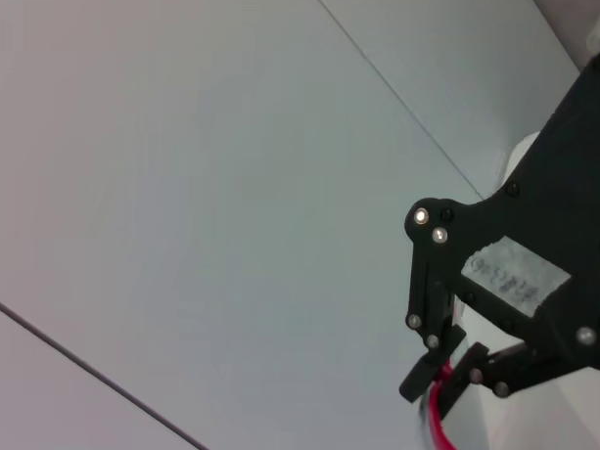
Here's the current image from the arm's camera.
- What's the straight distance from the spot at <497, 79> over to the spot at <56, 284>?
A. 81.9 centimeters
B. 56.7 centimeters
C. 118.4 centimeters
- B
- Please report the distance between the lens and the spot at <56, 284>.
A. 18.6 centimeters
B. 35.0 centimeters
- B
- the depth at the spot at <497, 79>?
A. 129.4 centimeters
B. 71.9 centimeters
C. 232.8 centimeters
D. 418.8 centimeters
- B
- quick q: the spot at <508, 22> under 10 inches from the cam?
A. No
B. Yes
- A
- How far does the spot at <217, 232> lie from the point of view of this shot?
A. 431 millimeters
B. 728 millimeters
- A
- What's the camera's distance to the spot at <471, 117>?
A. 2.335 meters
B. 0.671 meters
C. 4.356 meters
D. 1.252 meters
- B
